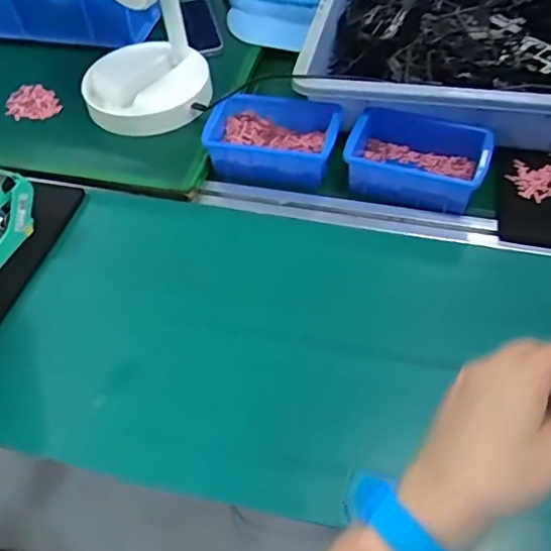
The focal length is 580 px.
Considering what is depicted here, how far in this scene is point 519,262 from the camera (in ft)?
1.838

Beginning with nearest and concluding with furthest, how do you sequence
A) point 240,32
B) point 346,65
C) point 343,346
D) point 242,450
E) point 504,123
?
point 242,450 → point 343,346 → point 504,123 → point 346,65 → point 240,32

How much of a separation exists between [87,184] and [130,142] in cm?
7.6

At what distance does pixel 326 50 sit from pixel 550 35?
0.852ft

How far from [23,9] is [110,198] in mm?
353

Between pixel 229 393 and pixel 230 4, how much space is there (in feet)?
1.927

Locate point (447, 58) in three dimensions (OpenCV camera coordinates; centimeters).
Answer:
(18.7, -23.6, 63.0)

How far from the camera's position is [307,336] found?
548 mm

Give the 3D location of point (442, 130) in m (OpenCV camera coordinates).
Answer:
(0.178, -0.155, 0.620)

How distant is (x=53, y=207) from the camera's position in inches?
25.50

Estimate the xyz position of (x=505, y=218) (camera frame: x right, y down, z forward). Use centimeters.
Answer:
(23.0, -5.7, 58.1)

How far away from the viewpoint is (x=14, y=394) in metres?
0.513

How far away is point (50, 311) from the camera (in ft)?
1.904

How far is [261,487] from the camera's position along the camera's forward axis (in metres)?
0.453

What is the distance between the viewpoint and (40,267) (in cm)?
62.6

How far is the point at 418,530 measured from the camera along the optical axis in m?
0.294

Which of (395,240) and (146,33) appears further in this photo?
(146,33)

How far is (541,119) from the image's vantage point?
0.579 meters

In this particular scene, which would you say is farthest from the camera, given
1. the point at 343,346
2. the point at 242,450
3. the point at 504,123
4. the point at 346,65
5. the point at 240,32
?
the point at 240,32

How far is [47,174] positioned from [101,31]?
0.816 ft

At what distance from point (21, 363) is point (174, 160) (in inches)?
11.06

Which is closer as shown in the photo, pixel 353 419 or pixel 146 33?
pixel 353 419

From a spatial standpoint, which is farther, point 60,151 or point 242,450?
point 60,151
